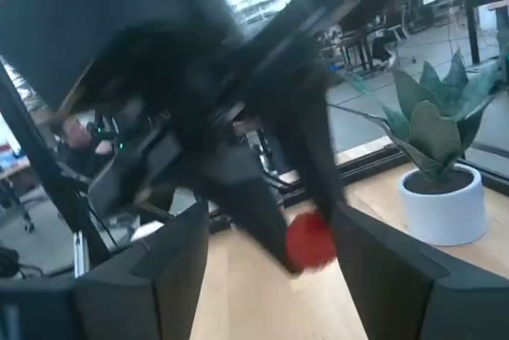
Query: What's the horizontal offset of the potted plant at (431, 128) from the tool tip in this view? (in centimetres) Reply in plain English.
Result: The left/right displacement of the potted plant at (431, 128) relative to the tool tip is 18.5 centimetres to the right.
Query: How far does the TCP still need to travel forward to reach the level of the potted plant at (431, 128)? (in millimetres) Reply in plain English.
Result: The gripper's remaining advance to be level with the potted plant at (431, 128) is 227 millimetres.
